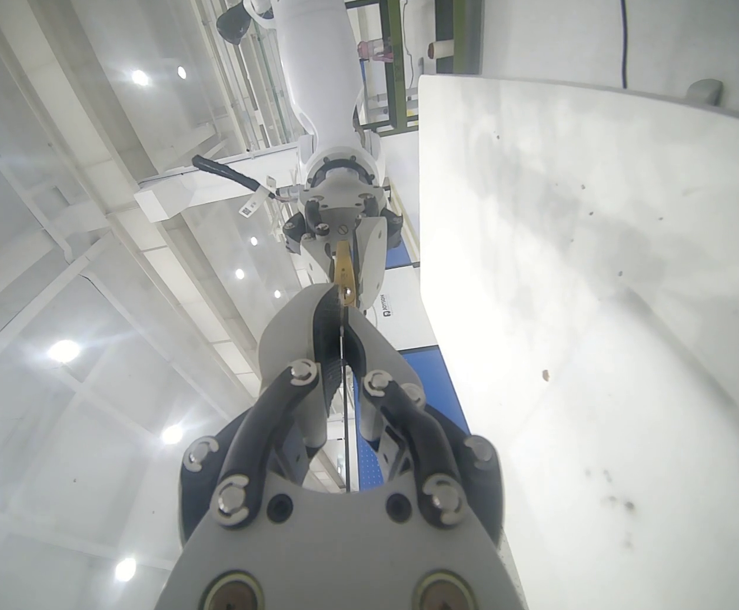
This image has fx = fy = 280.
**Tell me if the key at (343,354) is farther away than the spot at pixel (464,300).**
no

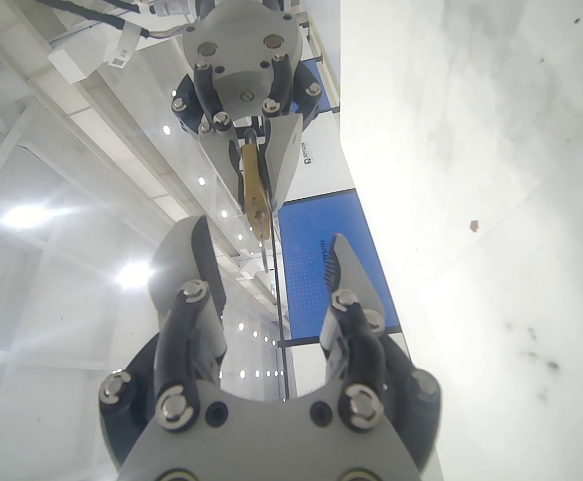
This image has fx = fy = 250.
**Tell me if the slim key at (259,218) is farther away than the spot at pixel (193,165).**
no

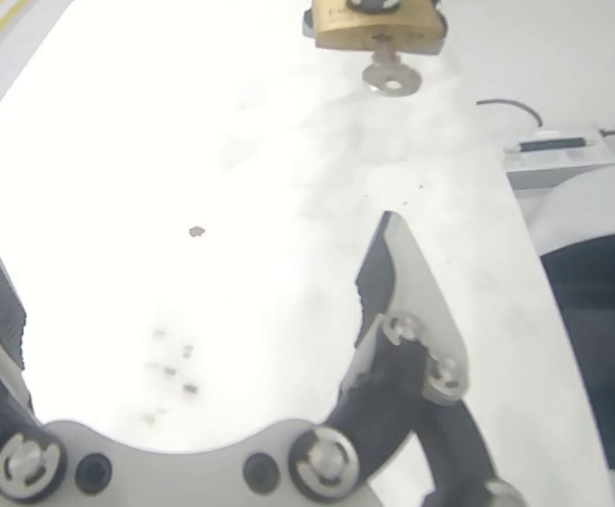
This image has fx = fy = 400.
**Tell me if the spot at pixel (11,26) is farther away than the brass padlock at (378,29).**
yes

